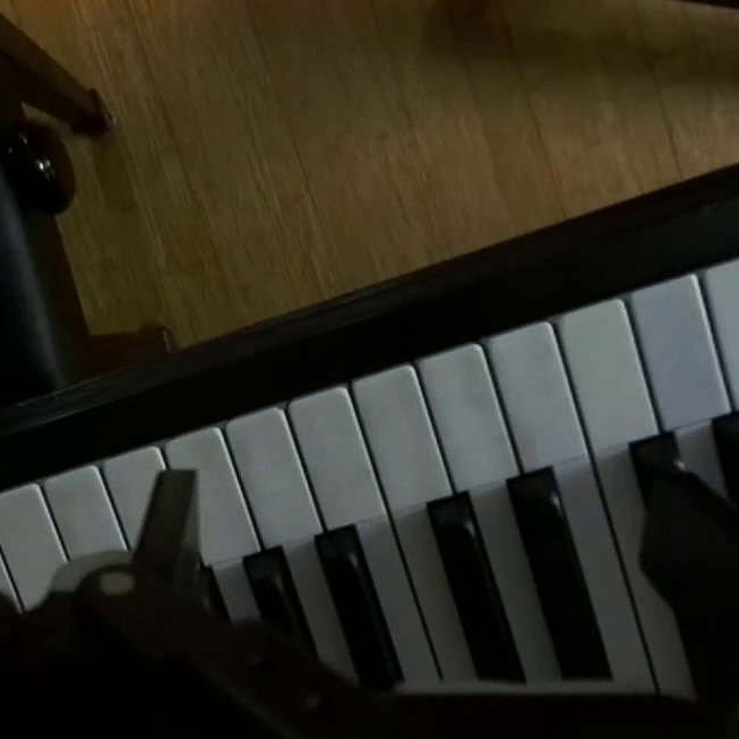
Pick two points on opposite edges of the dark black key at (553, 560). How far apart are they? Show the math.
Actual size ~ 7.7 cm
Edges: (528, 473), (587, 677)
Size in pixels = sqrt((587 - 528)**2 + (677 - 473)**2) = 212 px
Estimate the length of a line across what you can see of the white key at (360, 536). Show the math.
Actual size ~ 10.9 cm
Edges: (315, 394), (407, 680)
Size in pixels = sqrt((407 - 315)**2 + (680 - 394)**2) = 300 px
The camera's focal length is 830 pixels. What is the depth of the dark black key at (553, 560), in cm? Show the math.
Depth = focal length * actual size / size in pixels = 830 * 7.7 / 212 = 30.1 cm
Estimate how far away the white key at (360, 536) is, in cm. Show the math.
Depth = focal length * actual size / size in pixels = 830 * 10.9 / 300 = 30.2 cm
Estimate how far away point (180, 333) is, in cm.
105.9
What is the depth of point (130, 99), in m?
1.034
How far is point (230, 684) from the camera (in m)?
0.088
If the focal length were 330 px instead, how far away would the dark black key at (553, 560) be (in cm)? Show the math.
Depth = focal length * actual size / size in pixels = 330 * 7.7 / 212 = 12.0 cm
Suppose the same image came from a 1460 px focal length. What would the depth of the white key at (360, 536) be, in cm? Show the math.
Depth = focal length * actual size / size in pixels = 1460 * 10.9 / 300 = 53.0 cm
